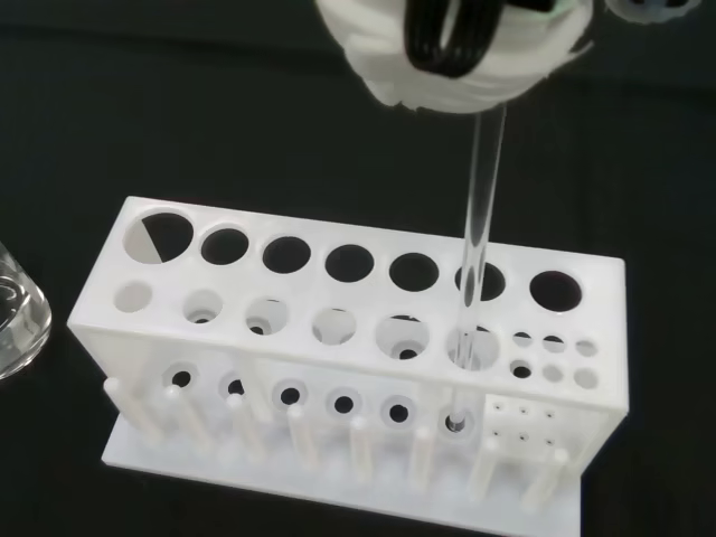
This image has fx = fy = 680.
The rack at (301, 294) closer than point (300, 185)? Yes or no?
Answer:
Yes.
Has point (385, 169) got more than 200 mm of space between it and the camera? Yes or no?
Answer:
Yes.
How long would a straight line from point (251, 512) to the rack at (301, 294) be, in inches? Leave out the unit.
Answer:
4.5
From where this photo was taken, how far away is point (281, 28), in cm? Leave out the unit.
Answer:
53.6
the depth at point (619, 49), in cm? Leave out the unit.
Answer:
50.8
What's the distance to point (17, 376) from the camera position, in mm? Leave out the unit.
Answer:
373
